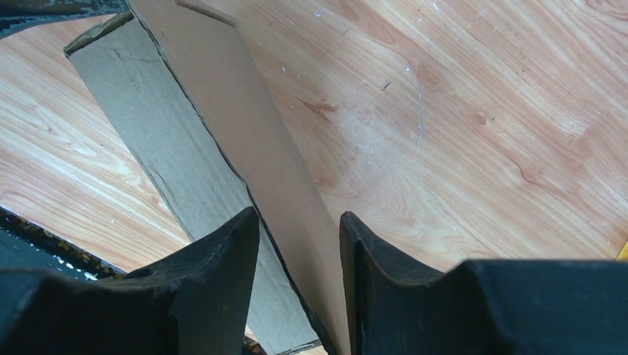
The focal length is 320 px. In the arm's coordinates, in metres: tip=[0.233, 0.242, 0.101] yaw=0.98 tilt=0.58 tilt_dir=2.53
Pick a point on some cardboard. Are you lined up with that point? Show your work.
Cardboard: at (221, 100)
Where the gripper would land: (301, 180)
Error right in the image: about -0.035 m
Error up in the image: about 0.052 m
Image right, in the arm's axes = (cos(yaw), sin(yaw)) = (cos(0.98), sin(0.98)) = (0.557, 0.830)
Image up, in the arm's axes = (-sin(yaw), cos(yaw)) = (-0.830, 0.557)
Move = error right * image right + error up * image up = -0.035 * (0.557, 0.830) + 0.052 * (-0.830, 0.557) = (-0.063, 0.000) m
Goal = tip + move = (0.233, 0.242) + (-0.063, 0.000) = (0.170, 0.242) m
Length of the move = sqrt((-0.063)^2 + 0.000^2) = 0.063 m
Lined up (within 0.02 m)? 0.063 >= 0.02, so no
